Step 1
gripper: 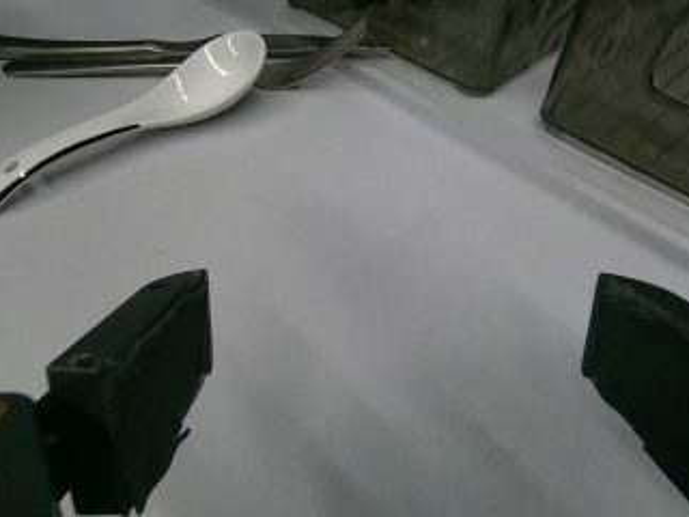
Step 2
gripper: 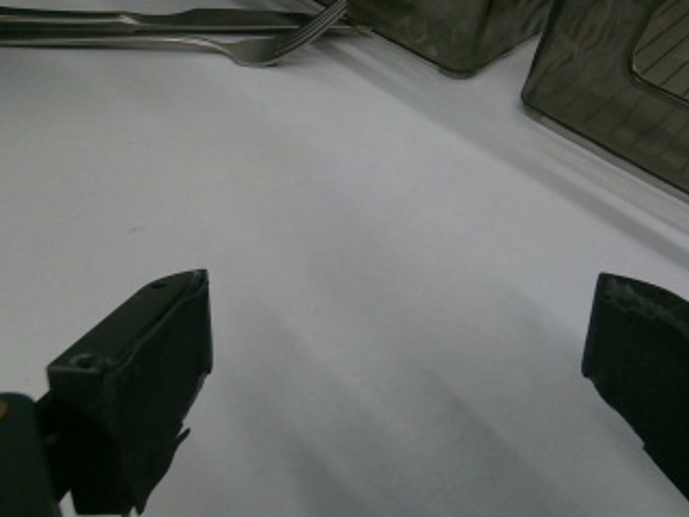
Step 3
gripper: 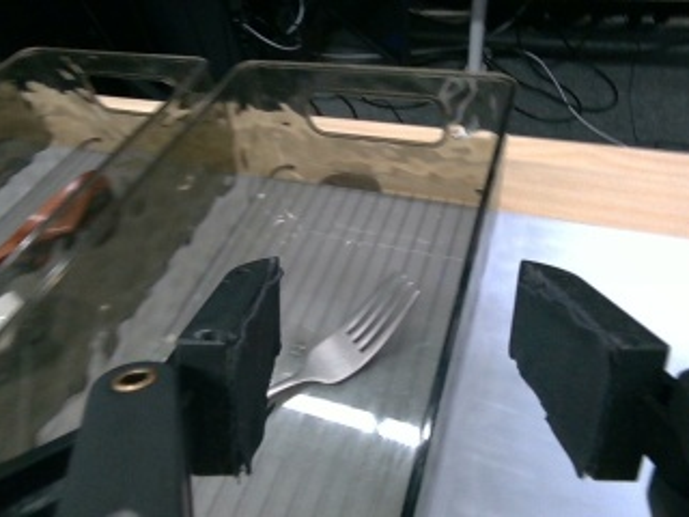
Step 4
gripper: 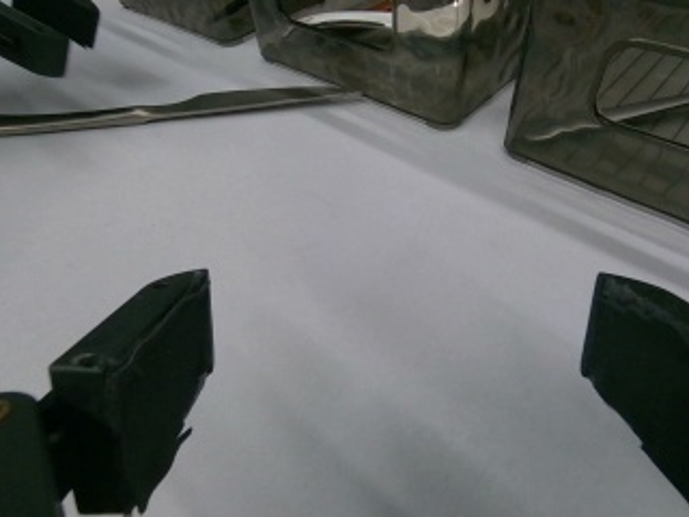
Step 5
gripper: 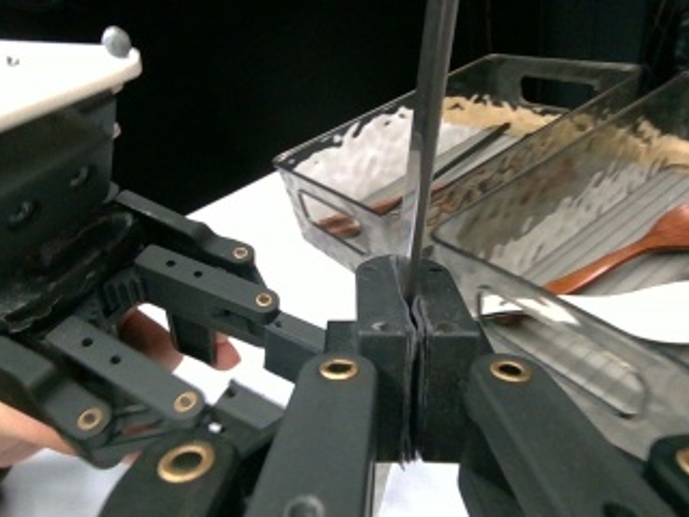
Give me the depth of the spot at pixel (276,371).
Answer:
About 155 millimeters
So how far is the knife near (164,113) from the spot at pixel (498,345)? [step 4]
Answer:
About 215 millimeters
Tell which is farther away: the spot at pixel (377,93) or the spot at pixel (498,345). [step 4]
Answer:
The spot at pixel (377,93)
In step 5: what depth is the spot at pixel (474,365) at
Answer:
About 71 millimeters
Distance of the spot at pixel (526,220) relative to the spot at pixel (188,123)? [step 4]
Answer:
About 185 millimeters
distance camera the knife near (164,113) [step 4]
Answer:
About 260 millimeters
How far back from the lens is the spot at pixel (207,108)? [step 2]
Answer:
About 202 millimeters
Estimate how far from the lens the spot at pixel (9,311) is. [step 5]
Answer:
About 129 millimeters
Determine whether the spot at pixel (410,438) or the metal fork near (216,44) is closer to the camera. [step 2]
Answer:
The spot at pixel (410,438)
